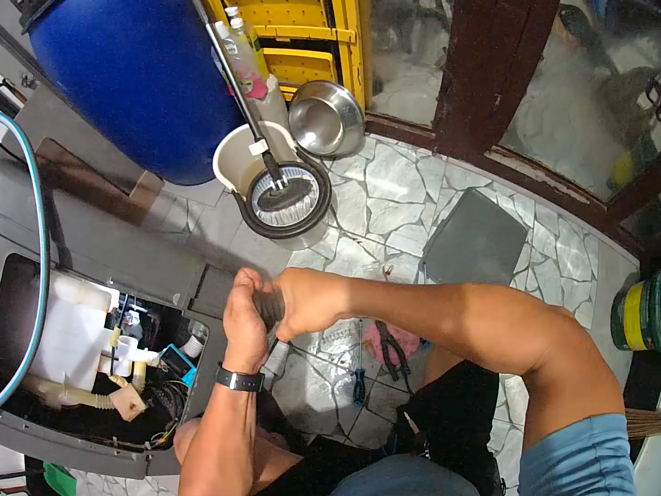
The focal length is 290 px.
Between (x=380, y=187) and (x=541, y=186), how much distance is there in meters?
0.640

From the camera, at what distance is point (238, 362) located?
1.018 ft

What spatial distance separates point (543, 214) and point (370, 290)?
3.363 feet

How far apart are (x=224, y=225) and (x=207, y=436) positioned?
2.658 feet

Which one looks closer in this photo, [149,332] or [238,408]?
[238,408]

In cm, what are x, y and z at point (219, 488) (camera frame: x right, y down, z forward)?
(-13.0, 30.3, 24.3)

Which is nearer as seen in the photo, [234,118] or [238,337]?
[238,337]

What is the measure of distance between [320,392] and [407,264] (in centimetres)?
48.0

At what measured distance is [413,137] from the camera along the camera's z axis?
100.2 cm

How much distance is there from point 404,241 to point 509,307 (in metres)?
0.689

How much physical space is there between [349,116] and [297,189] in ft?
0.949

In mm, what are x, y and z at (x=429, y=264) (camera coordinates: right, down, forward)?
(318, 50, 873)

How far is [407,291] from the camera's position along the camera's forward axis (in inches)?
11.11

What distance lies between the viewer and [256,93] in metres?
0.782

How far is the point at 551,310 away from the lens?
0.697ft

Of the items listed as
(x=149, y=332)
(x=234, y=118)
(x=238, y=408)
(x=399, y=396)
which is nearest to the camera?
(x=238, y=408)

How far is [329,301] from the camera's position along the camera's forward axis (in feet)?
1.004

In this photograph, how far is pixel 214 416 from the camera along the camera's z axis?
0.290 m

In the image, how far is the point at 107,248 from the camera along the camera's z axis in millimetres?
324

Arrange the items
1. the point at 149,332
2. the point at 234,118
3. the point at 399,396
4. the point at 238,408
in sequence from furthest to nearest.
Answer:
1. the point at 234,118
2. the point at 399,396
3. the point at 149,332
4. the point at 238,408

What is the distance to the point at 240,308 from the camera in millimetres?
315

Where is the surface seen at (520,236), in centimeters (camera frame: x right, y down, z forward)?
(69.5, -4.4, 87.2)

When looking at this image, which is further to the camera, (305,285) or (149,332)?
(149,332)
